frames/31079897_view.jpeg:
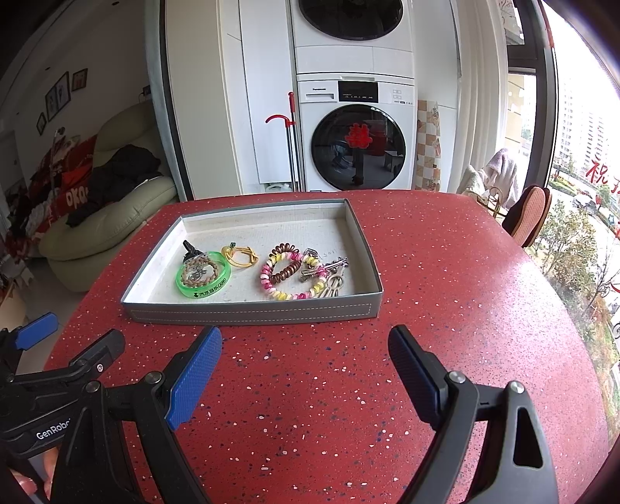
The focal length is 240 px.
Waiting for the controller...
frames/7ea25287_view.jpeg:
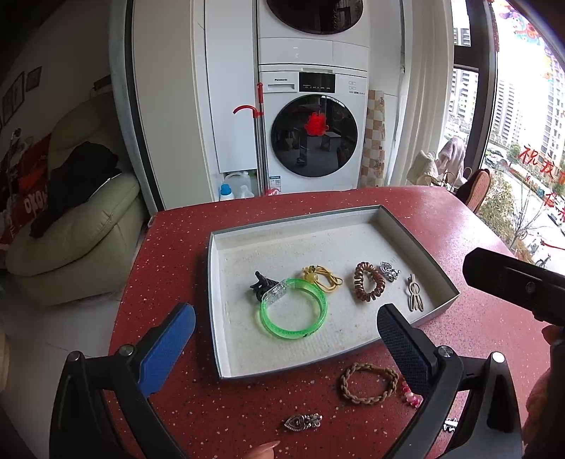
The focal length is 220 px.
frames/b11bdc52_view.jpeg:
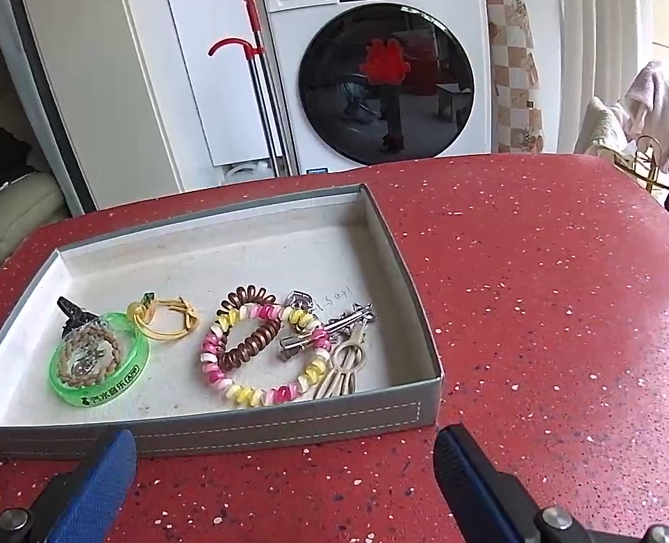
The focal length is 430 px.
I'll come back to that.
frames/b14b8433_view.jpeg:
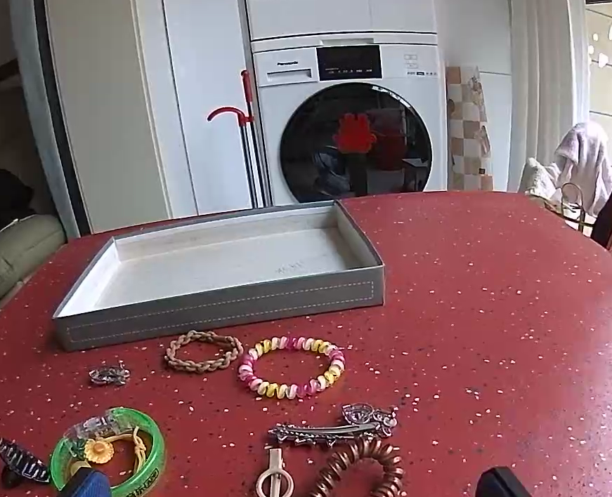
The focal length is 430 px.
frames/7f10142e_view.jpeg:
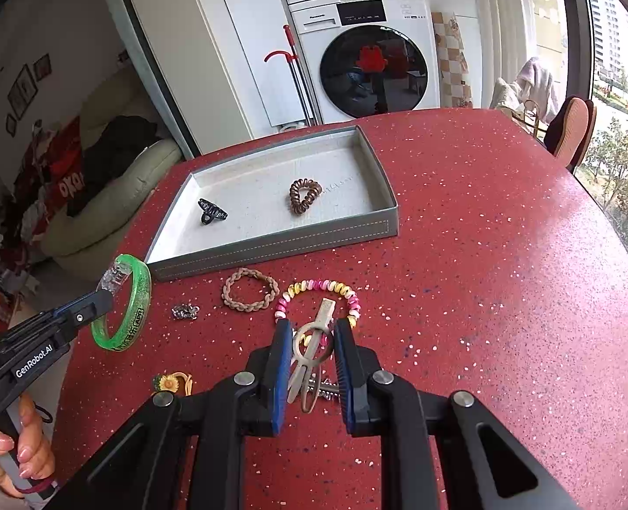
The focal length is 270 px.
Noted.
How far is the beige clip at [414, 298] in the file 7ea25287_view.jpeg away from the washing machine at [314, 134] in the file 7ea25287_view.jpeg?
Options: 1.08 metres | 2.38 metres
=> 1.08 metres
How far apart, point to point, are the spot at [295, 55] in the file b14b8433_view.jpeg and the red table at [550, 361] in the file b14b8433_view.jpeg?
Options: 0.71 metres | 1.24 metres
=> 1.24 metres
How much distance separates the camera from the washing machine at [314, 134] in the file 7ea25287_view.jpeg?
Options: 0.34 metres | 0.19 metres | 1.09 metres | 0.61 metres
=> 1.09 metres
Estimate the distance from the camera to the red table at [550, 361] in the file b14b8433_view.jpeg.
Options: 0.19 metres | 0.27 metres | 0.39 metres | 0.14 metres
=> 0.27 metres
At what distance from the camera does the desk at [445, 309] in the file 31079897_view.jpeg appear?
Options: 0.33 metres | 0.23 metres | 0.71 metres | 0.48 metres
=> 0.23 metres
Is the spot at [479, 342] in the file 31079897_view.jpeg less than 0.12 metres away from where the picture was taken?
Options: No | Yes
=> No
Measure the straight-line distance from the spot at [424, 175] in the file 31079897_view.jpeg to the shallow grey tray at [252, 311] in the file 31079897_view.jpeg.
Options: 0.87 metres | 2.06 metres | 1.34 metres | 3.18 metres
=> 1.34 metres
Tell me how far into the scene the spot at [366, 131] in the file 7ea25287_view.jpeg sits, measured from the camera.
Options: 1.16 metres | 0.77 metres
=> 1.16 metres
